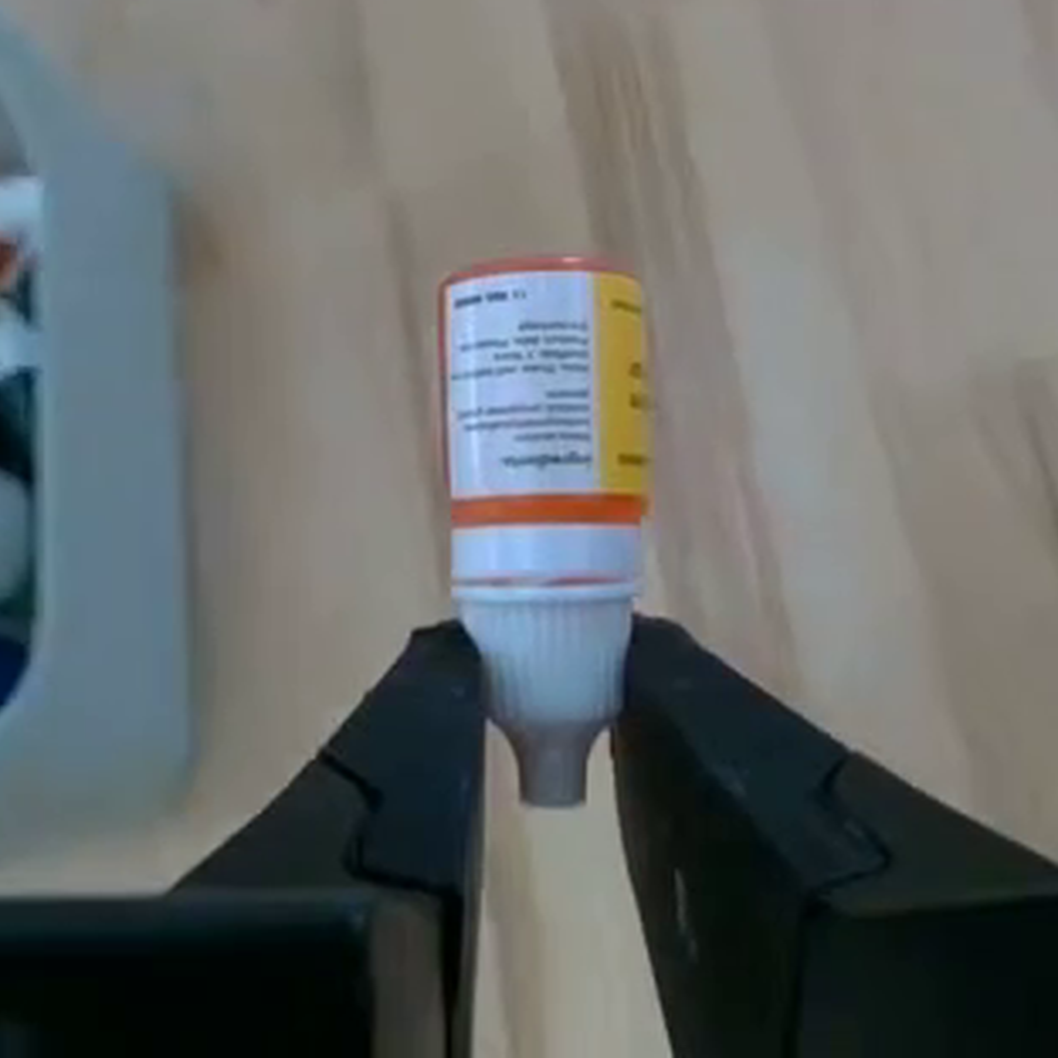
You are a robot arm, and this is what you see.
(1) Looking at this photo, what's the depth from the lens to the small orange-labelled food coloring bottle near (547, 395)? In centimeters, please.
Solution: roughly 9.7 centimeters
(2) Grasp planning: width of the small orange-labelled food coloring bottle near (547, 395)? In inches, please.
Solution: roughly 0.7 inches
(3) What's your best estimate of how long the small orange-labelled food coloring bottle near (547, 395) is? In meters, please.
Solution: roughly 0.048 meters
